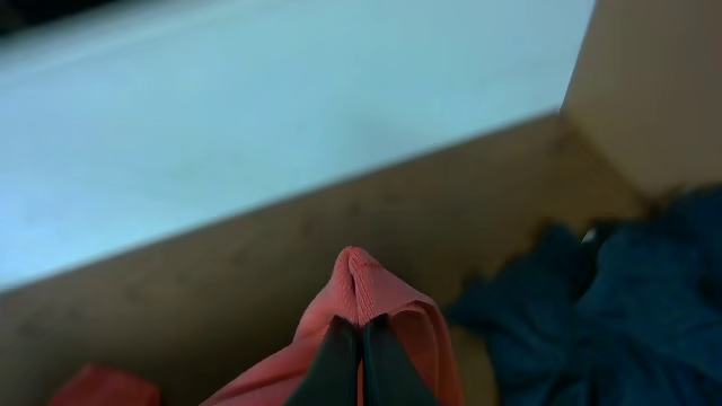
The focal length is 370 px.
i need the depth for the point at <704, 156> Answer: Approximately 489 millimetres
i need the depth for the point at <457, 246> Answer: Approximately 569 millimetres
i need the depth for the point at <351, 200> Answer: Approximately 658 millimetres
i need the depth for the point at <591, 81> Answer: Approximately 614 millimetres
i need the depth for the point at <390, 203> Answer: Approximately 638 millimetres
